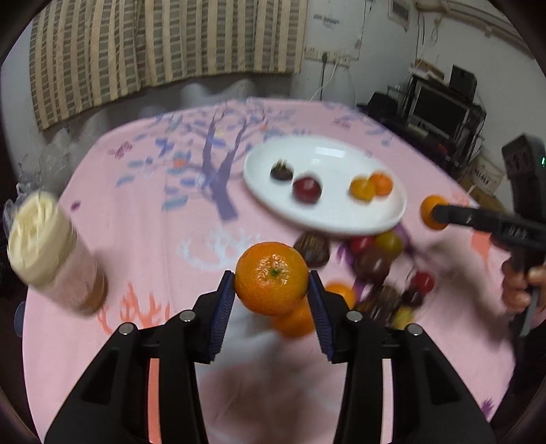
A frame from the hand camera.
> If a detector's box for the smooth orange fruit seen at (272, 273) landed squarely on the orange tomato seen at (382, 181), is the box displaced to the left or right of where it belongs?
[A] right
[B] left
A
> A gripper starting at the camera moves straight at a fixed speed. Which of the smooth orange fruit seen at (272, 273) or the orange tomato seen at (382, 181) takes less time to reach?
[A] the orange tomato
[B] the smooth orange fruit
B
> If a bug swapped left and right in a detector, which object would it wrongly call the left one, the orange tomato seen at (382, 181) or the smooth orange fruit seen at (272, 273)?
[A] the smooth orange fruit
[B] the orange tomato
B
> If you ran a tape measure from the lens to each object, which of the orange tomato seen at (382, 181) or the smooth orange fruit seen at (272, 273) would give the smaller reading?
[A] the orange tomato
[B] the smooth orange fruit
B
